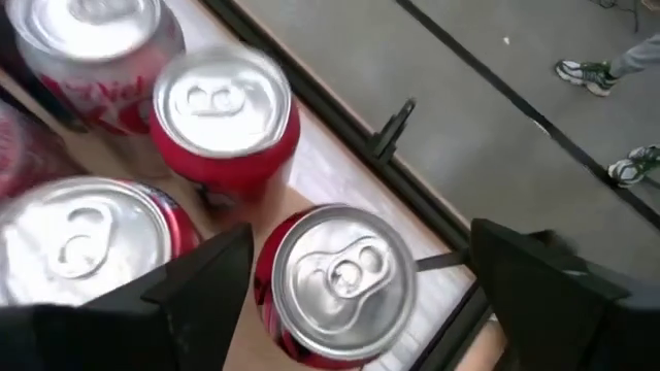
- Image-frame vertical shift to point the fingers at the red can at pixel x=335, y=283: down
